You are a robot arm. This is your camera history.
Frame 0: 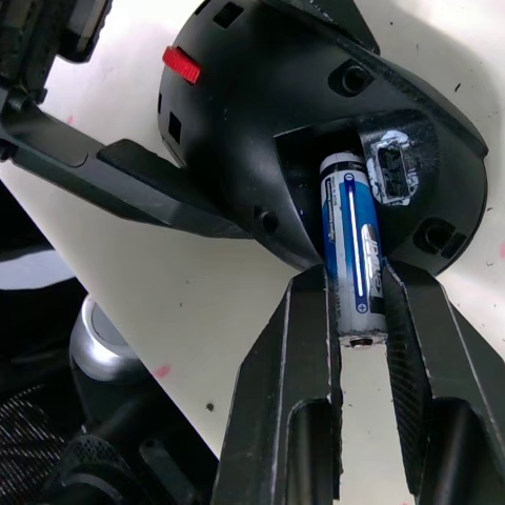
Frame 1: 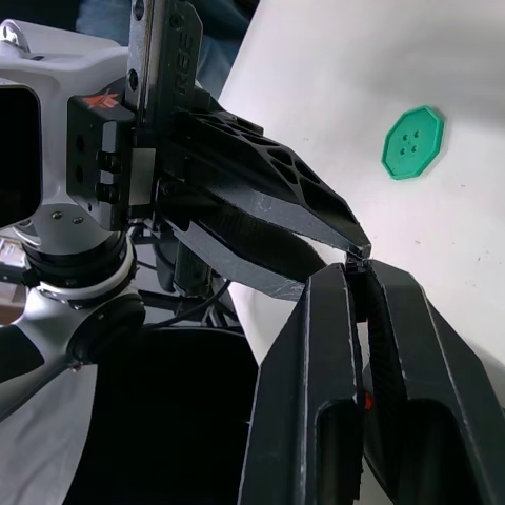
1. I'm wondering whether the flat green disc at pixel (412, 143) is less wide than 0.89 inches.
no
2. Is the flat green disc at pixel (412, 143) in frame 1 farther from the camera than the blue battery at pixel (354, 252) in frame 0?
yes
